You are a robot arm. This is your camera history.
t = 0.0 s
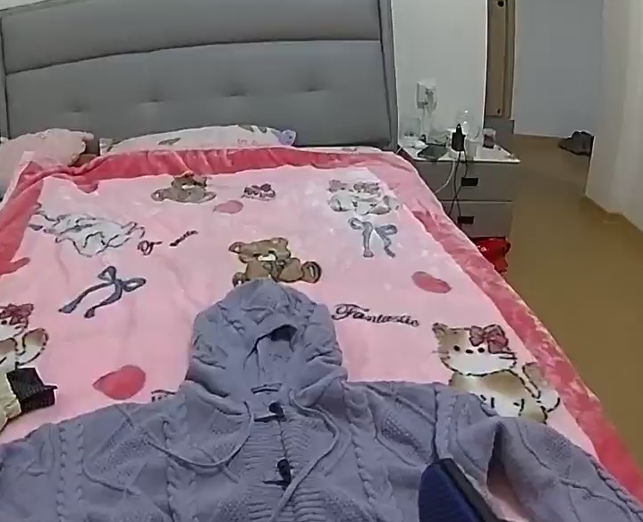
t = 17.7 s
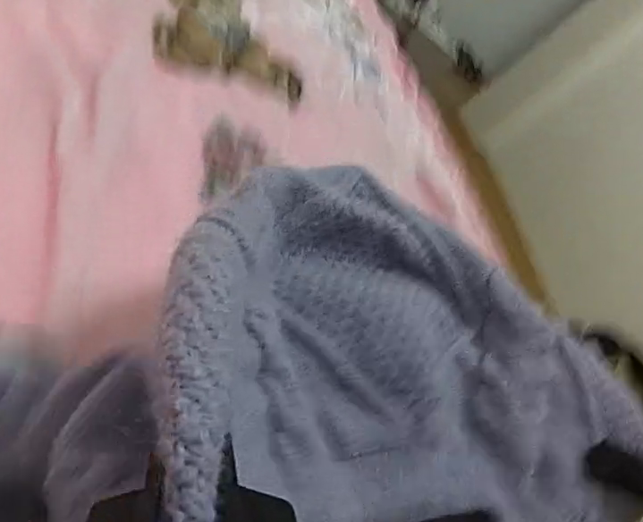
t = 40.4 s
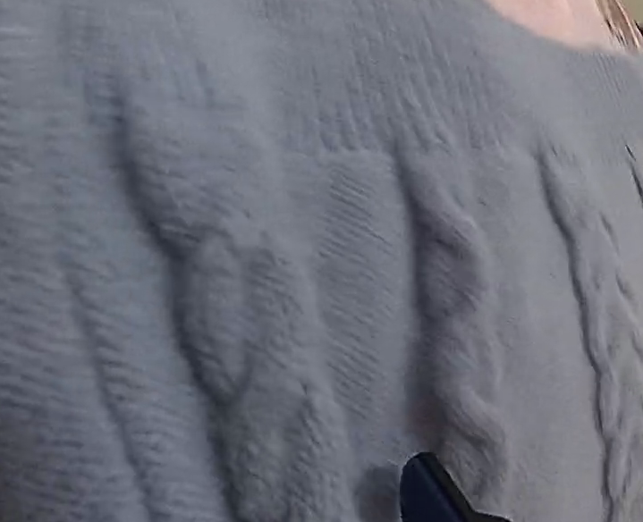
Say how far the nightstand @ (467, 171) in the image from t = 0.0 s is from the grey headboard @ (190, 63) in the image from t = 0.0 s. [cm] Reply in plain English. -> The direct distance between the nightstand @ (467, 171) in the image from t = 0.0 s and the grey headboard @ (190, 63) in the image from t = 0.0 s works out to 111 centimeters.
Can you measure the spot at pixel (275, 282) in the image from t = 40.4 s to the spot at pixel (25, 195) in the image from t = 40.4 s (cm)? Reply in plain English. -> The real-world distance between the spot at pixel (275, 282) in the image from t = 40.4 s and the spot at pixel (25, 195) in the image from t = 40.4 s is approximately 5 centimeters.
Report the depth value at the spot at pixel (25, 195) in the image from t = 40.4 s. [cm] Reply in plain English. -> The spot at pixel (25, 195) in the image from t = 40.4 s has a depth from the camera of 8 centimeters.
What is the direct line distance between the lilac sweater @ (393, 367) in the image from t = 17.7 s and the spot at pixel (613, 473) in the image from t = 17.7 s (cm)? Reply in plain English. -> A string stretched from the lilac sweater @ (393, 367) in the image from t = 17.7 s to the spot at pixel (613, 473) in the image from t = 17.7 s would measure 12 centimeters.
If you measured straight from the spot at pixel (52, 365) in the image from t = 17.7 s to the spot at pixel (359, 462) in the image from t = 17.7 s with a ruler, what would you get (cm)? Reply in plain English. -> The distance of the spot at pixel (52, 365) in the image from t = 17.7 s from the spot at pixel (359, 462) in the image from t = 17.7 s is about 15 centimeters.
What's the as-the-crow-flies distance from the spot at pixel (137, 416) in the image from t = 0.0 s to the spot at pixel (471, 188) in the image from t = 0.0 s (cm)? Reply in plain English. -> Going straight from the spot at pixel (137, 416) in the image from t = 0.0 s to the spot at pixel (471, 188) in the image from t = 0.0 s covers 171 centimeters.
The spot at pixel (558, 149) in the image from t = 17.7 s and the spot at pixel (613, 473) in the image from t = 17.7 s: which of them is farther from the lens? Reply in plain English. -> Comparing the spot at pixel (558, 149) in the image from t = 17.7 s with the spot at pixel (613, 473) in the image from t = 17.7 s, the object at greater depth is the spot at pixel (558, 149) in the image from t = 17.7 s.
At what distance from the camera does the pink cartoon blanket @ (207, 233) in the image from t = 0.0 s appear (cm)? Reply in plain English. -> Measured from the camera, the pink cartoon blanket @ (207, 233) in the image from t = 0.0 s is 128 centimeters away.
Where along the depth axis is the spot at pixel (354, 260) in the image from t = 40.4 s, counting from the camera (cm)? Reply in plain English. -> The camera depth at the spot at pixel (354, 260) in the image from t = 40.4 s is 12 centimeters.
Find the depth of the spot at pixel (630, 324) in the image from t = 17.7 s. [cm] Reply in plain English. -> The spot at pixel (630, 324) in the image from t = 17.7 s has a depth from the camera of 198 centimeters.
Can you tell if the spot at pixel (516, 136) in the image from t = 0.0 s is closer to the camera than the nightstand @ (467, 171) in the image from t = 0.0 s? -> no
